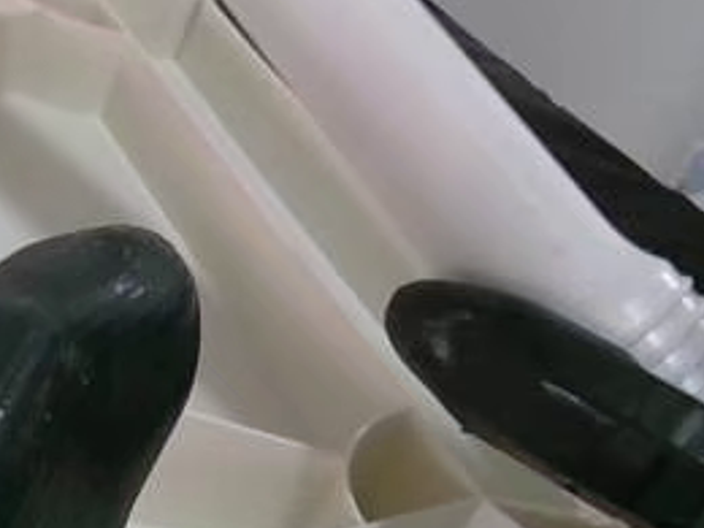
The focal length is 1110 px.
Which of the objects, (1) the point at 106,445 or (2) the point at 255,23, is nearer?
(1) the point at 106,445

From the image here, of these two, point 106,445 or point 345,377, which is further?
point 345,377

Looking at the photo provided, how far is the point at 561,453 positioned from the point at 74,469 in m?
0.17

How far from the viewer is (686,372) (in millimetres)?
221

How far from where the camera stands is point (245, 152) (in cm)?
37.3

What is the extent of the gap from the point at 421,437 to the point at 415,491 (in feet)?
0.04

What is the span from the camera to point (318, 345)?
30.0cm

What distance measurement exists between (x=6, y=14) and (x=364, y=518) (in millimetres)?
202

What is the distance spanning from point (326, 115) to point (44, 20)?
157 millimetres

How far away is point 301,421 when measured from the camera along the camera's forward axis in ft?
0.97

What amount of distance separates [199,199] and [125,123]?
0.05 meters

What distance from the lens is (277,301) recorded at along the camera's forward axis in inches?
12.26

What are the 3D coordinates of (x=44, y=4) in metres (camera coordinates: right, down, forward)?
(-0.106, -0.090, 0.381)

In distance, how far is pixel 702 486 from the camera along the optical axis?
21.9 centimetres

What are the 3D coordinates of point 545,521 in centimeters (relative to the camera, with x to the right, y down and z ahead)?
(4.6, 6.0, 26.0)

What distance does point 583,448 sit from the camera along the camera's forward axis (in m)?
0.23

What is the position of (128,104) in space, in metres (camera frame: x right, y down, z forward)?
(-0.075, -0.054, 0.374)

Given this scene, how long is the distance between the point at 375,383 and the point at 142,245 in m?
0.20

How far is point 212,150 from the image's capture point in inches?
13.63

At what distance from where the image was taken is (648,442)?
21.8cm
